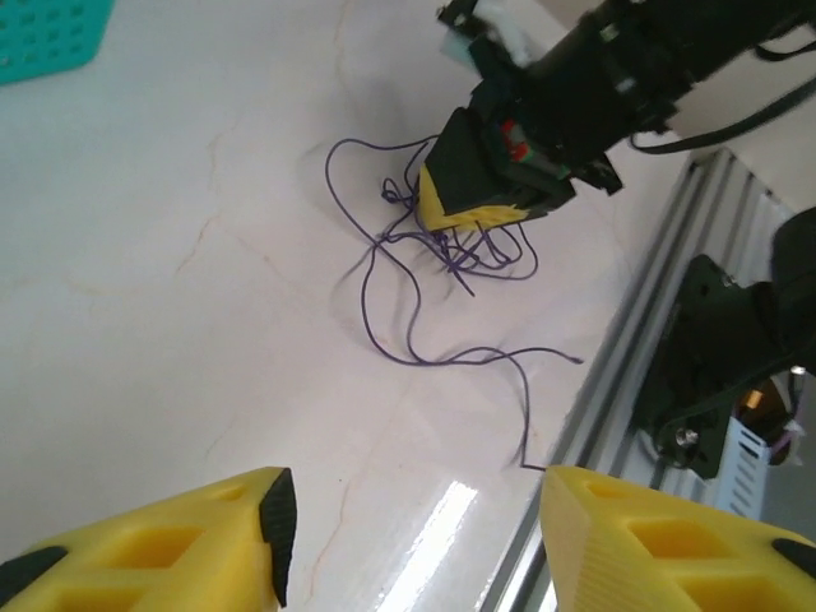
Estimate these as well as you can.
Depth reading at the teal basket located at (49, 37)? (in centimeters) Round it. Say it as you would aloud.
Twenty-three centimetres.
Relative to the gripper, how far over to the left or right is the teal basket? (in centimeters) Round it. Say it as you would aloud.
Seventeen centimetres left.
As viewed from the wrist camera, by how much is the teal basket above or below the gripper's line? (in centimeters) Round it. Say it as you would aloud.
Eight centimetres up.
